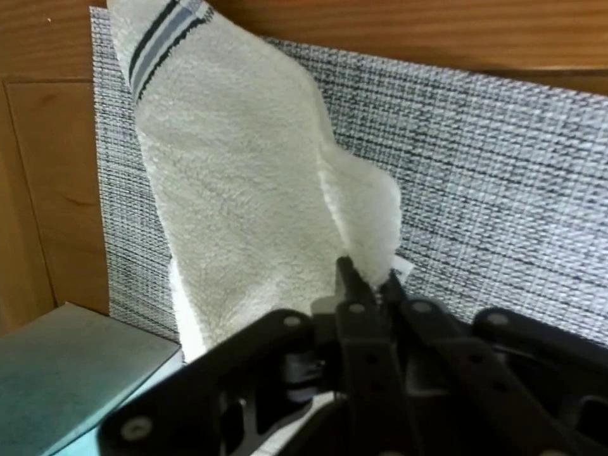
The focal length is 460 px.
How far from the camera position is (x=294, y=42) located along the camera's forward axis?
0.653 ft

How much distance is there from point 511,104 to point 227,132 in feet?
0.345

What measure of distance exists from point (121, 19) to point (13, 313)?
305 millimetres

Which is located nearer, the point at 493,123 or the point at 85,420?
the point at 493,123

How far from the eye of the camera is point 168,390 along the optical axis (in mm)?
93

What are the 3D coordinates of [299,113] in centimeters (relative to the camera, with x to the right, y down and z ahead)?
(-0.2, -4.2, 17.2)

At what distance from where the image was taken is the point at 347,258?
0.167 m

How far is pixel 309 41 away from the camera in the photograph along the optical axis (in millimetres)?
196

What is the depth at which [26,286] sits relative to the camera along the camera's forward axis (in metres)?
0.361

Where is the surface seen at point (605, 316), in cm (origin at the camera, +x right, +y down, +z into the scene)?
(11.5, 3.4, 18.4)

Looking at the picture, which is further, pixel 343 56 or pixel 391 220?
pixel 343 56

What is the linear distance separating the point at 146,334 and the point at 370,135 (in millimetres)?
200

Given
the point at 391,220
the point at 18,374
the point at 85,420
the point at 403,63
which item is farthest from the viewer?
the point at 18,374

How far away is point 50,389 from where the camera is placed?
0.249 m

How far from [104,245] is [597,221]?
0.271 metres

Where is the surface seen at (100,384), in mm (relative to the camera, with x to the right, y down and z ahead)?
(-115, 88, 256)

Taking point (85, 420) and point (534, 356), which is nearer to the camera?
point (534, 356)

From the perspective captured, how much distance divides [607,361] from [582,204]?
0.278ft

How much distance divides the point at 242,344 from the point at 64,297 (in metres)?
0.289

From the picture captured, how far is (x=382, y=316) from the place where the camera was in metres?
0.136

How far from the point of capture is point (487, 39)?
168 millimetres

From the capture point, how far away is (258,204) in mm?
177

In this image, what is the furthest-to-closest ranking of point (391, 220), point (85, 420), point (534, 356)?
point (85, 420), point (391, 220), point (534, 356)
